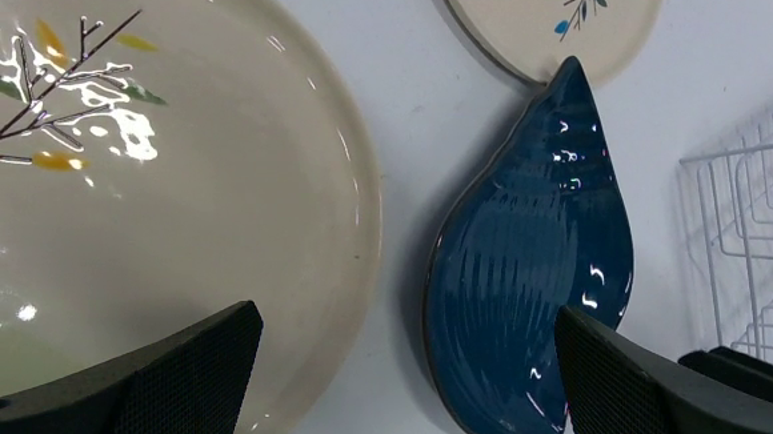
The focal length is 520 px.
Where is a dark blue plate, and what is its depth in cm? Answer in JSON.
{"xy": [535, 240], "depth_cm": 28.1}
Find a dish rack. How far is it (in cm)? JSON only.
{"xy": [765, 192], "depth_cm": 48.8}
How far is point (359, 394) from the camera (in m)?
0.255
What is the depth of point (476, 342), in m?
0.265
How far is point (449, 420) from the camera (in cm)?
29.2
